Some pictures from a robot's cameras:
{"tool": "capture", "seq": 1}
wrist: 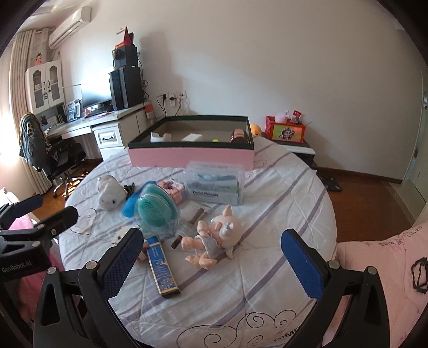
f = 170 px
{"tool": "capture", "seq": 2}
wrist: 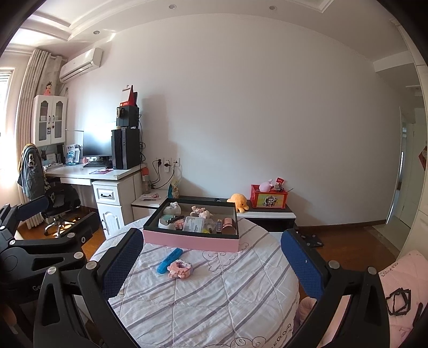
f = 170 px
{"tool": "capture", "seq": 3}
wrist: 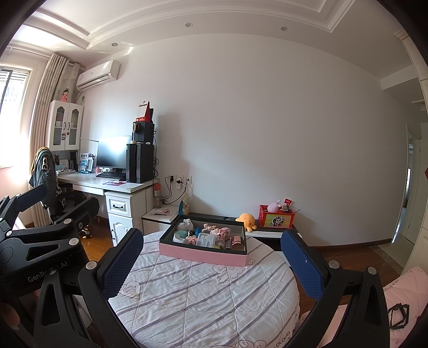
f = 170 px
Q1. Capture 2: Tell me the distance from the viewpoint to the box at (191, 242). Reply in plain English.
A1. It's roughly 447 millimetres from the lens.

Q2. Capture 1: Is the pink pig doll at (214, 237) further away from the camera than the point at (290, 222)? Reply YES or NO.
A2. NO

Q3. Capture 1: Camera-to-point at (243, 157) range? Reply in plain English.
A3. The point at (243, 157) sits about 321 millimetres away.

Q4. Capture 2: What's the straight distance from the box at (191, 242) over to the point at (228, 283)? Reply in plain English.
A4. About 165 millimetres, straight-line.

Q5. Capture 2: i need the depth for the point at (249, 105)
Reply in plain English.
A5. It's roughly 1464 millimetres from the lens.

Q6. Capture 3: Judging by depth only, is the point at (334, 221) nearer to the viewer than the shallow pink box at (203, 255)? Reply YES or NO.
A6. NO

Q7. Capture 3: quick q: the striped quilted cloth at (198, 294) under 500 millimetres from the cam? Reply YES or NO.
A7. YES

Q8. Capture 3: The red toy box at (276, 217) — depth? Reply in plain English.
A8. Roughly 1453 millimetres.

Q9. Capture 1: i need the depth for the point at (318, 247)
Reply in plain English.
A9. It's 173 millimetres away.

